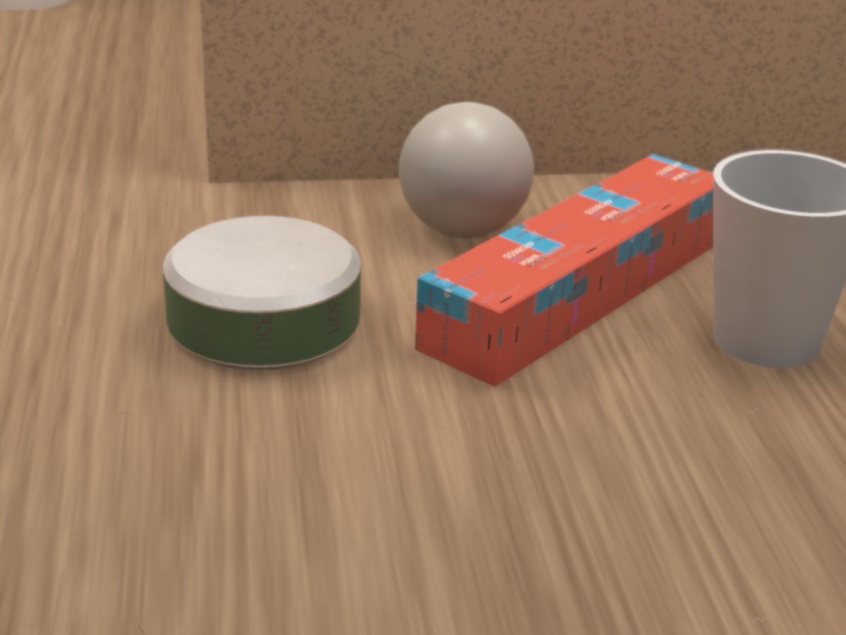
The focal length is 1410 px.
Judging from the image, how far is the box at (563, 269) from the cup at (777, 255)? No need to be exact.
0.09 m
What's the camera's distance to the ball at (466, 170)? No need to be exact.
0.67 m
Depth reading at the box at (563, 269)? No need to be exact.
0.60 m
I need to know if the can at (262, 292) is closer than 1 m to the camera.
Yep
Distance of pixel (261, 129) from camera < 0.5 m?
Nope
